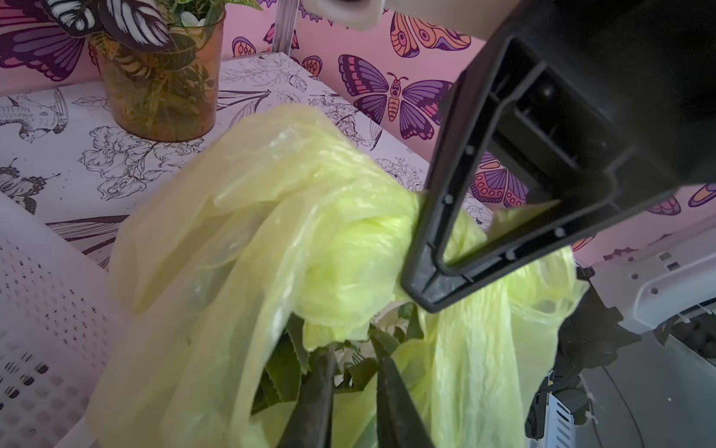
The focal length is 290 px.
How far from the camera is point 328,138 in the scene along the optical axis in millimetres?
100

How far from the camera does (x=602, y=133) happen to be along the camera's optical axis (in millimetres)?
81

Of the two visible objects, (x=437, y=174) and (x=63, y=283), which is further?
(x=63, y=283)

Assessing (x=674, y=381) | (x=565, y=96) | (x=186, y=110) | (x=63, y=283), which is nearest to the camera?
(x=565, y=96)

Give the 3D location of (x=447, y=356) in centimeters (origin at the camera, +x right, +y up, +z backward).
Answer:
(3.0, -4.2, -10.2)

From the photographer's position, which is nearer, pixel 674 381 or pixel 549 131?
pixel 549 131

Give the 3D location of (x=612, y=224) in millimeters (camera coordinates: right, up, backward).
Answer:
(76, 0, -87)

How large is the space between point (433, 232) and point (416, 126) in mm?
642

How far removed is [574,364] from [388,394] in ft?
1.245

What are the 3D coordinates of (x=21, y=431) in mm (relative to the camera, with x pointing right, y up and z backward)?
(-249, -143, -224)

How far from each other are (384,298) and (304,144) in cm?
5.5

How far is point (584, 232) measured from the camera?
0.088 metres

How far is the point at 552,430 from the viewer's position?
38.3 centimetres

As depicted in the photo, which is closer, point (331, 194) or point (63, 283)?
point (331, 194)

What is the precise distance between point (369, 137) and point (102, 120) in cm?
45.7

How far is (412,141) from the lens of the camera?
71.2cm

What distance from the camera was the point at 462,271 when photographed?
0.094 m

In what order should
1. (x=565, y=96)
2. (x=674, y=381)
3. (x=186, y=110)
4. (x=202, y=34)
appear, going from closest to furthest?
(x=565, y=96)
(x=202, y=34)
(x=186, y=110)
(x=674, y=381)

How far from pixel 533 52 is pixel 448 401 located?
0.335 feet

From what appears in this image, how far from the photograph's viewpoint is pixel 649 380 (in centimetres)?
49.6

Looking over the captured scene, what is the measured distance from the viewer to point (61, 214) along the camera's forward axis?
12.71 inches

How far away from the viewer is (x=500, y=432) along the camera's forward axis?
0.105 meters

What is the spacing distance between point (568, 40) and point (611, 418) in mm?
549
